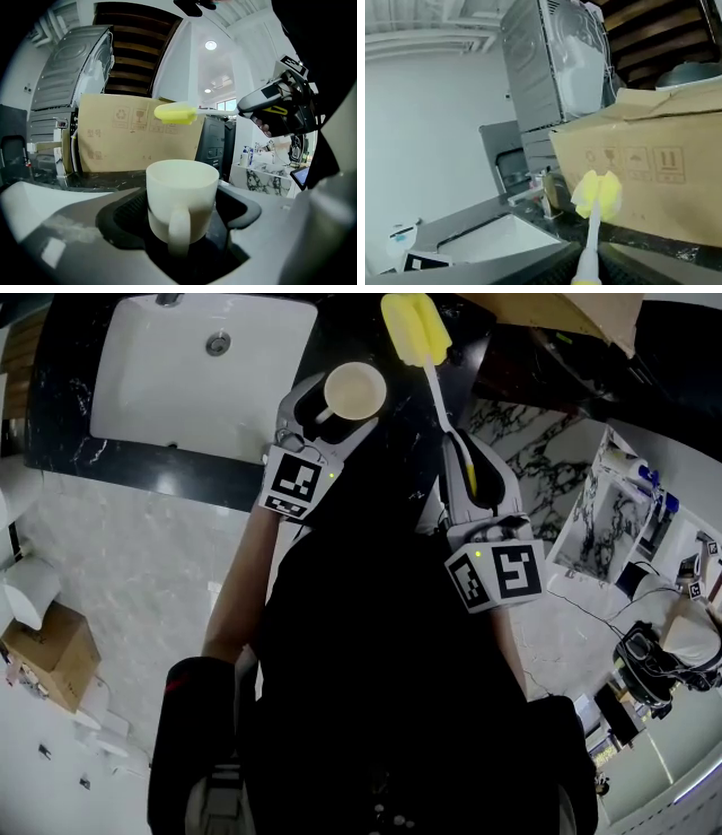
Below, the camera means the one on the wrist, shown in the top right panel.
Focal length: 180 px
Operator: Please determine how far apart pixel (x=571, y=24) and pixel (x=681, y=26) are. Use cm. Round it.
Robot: 124
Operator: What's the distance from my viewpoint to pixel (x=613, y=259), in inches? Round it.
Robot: 3
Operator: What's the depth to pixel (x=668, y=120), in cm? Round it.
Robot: 22
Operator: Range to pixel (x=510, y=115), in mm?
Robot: 2785
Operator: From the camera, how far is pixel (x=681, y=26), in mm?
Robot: 1223
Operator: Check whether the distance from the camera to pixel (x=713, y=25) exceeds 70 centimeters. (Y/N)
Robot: Y
